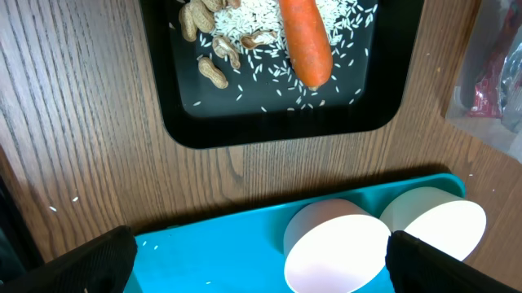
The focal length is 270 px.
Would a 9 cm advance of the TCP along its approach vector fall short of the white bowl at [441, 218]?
Yes
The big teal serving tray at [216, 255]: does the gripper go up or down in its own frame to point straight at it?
The gripper should go down.
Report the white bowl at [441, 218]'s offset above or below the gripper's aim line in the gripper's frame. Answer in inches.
It's 4.7 in down in the gripper's frame.
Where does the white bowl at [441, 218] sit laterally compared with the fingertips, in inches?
My estimate is 7.6 in to the right.
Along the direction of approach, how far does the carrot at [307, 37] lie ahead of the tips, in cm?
Around 13.1 cm forward.
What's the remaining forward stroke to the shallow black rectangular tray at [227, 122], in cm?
Approximately 14.4 cm.
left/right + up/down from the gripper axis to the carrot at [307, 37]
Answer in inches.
It's 1.3 in to the right and 2.4 in up in the gripper's frame.
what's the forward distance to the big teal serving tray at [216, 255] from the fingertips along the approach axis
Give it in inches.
5.7 in forward.
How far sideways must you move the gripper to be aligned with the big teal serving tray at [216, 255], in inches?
Roughly 2.0 in to the left.
